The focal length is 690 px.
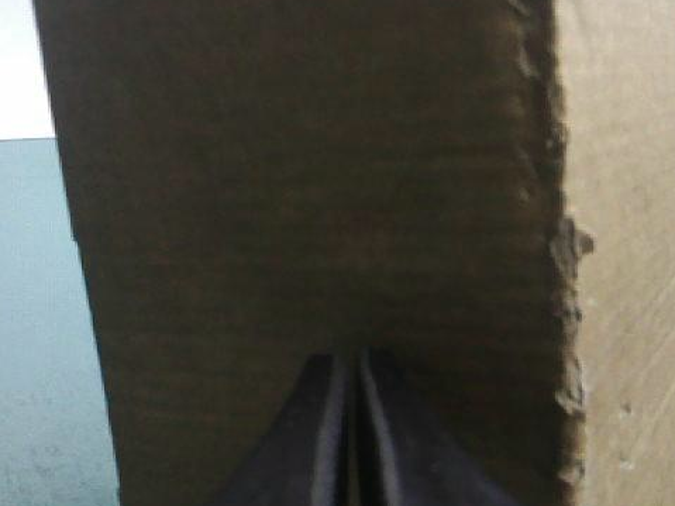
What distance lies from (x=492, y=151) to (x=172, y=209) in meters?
0.066

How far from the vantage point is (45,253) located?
1.972 feet

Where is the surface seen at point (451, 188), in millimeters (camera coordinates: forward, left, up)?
(114, -19, 11)

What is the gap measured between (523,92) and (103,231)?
9.2 centimetres

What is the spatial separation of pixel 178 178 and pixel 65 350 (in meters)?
0.455

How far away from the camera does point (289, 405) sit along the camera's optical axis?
0.098 metres

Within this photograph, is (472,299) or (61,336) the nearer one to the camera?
(472,299)

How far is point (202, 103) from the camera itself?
0.131 m

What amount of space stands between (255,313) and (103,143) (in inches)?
1.88

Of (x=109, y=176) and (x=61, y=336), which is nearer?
(x=109, y=176)

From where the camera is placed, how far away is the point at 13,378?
1.684 ft

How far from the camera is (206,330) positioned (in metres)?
0.144

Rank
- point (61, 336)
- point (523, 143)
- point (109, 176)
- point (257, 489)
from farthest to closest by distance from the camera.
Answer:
1. point (61, 336)
2. point (109, 176)
3. point (523, 143)
4. point (257, 489)

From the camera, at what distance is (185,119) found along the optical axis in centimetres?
13.4

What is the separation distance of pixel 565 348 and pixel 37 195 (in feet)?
2.021

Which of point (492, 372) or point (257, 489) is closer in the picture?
point (257, 489)

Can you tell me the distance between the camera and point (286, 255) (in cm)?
13.1

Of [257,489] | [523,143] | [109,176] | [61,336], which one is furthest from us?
[61,336]

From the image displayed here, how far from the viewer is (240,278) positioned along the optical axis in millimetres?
137

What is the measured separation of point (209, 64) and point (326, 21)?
2.5cm

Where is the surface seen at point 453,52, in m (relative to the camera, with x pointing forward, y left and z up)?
(0.108, -0.018, 0.032)

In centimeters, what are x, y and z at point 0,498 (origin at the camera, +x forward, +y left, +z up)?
(45.6, 21.3, -15.5)

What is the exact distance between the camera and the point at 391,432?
0.090 meters
